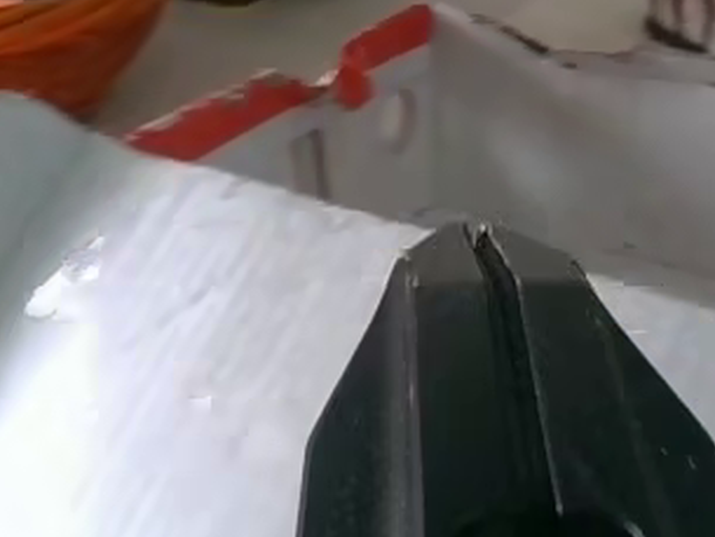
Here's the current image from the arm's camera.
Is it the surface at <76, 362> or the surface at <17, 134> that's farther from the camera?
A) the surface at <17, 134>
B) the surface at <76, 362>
A) the surface at <17, 134>

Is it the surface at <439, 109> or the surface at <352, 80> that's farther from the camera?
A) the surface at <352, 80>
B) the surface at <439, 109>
B) the surface at <439, 109>

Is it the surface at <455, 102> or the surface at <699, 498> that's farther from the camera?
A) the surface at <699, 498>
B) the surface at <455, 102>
B) the surface at <455, 102>

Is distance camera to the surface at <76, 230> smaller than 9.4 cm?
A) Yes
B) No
B) No

